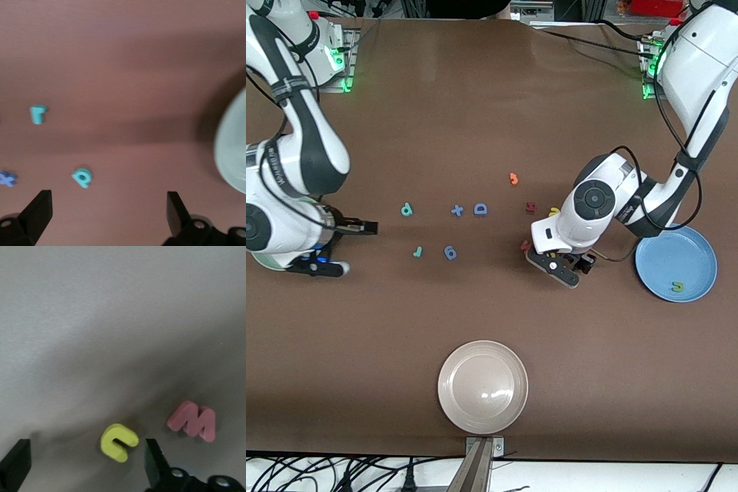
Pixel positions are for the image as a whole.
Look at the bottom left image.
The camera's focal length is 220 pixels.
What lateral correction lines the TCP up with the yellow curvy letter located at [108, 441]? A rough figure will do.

16 millimeters to the right.

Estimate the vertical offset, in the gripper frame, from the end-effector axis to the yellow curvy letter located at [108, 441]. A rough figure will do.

6 millimeters up.

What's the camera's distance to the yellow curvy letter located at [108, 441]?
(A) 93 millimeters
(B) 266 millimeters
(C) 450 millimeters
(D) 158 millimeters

D

